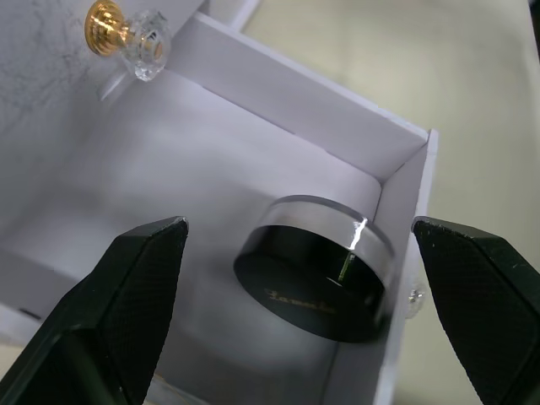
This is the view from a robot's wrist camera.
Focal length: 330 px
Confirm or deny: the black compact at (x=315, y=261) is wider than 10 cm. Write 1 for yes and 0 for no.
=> 0
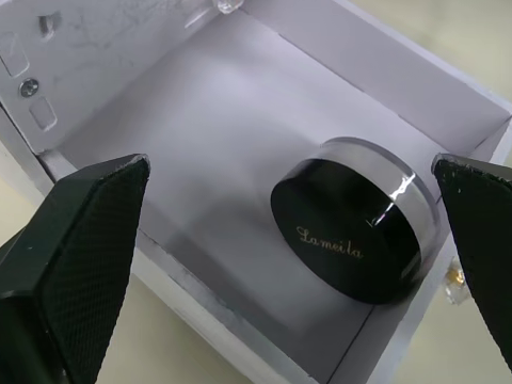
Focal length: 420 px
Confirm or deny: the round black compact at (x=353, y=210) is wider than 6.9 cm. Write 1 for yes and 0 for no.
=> 0
